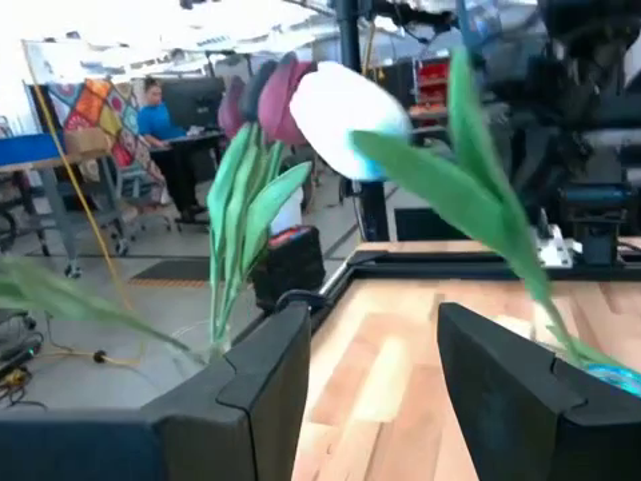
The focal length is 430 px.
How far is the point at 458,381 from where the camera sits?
0.090 metres

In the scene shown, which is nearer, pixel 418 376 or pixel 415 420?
pixel 415 420

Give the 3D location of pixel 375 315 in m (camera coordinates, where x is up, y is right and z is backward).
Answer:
(-0.103, 0.077, -0.590)

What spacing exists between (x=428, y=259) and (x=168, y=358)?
1.871 meters

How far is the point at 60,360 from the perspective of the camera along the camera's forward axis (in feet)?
7.744

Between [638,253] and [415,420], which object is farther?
[638,253]

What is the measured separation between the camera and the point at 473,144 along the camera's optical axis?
6.72 inches

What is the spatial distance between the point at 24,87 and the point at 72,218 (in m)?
1.685

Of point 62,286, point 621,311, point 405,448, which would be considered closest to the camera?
point 62,286

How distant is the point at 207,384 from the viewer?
6.5cm

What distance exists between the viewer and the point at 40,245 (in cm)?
426.6

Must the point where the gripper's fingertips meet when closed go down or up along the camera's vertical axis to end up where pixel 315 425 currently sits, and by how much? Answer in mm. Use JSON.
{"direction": "down", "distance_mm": 155}

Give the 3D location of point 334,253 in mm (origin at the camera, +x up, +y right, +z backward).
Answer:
(-97, 110, -3278)

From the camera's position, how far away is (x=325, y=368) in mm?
495

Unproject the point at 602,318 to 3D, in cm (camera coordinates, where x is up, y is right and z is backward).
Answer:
(-9.3, 33.7, -49.8)

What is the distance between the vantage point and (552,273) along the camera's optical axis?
0.608 m

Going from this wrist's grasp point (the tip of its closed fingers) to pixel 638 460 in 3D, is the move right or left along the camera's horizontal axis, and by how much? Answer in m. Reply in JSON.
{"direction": "right", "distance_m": 0.019}

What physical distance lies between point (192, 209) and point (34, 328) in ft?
6.961

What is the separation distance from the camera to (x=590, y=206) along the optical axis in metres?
0.559

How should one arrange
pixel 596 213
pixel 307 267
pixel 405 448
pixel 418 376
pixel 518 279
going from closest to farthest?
pixel 405 448
pixel 418 376
pixel 596 213
pixel 518 279
pixel 307 267

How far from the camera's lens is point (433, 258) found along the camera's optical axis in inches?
28.01

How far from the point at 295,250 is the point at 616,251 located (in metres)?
1.994

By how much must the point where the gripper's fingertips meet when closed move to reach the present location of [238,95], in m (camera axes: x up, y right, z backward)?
(0.117, -0.069, -0.184)

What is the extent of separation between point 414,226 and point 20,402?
76.91 inches

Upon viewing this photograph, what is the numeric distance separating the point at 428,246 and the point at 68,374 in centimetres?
214.3

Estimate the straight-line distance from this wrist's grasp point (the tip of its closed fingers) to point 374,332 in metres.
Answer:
0.457

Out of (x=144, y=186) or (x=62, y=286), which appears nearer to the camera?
(x=62, y=286)
